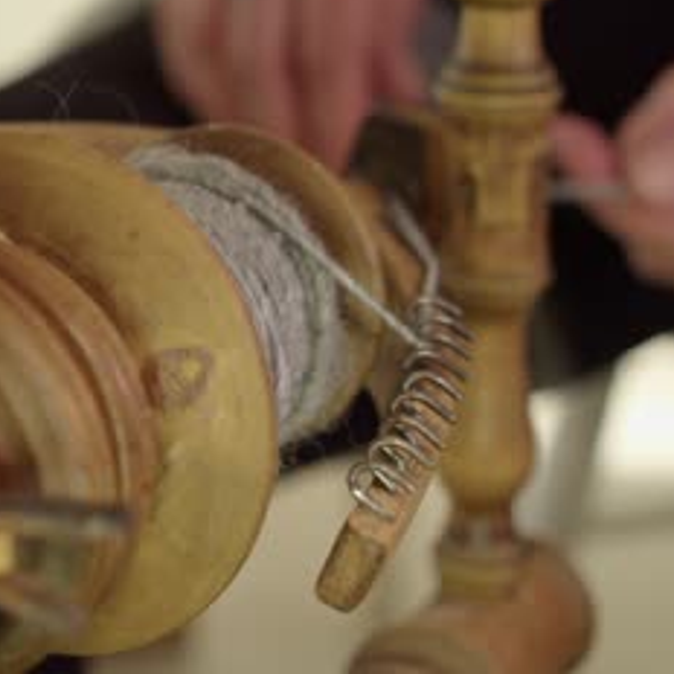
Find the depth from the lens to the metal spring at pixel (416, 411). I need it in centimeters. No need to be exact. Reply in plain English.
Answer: In this image, the depth of the metal spring at pixel (416, 411) is roughly 67 centimeters.
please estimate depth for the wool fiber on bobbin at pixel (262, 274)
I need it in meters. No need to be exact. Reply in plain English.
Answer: The wool fiber on bobbin at pixel (262, 274) lies at roughly 0.68 meters from the camera.
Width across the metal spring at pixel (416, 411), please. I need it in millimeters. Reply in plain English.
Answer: The metal spring at pixel (416, 411) has a width of 16 millimeters.
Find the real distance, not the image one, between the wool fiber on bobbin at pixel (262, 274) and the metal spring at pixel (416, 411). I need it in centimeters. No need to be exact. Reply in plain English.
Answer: Taking depth into account, the wool fiber on bobbin at pixel (262, 274) and the metal spring at pixel (416, 411) are 5 centimeters apart.
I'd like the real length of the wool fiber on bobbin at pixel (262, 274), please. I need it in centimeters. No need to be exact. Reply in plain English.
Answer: A ruler laid along the wool fiber on bobbin at pixel (262, 274) would read about 8 centimeters.
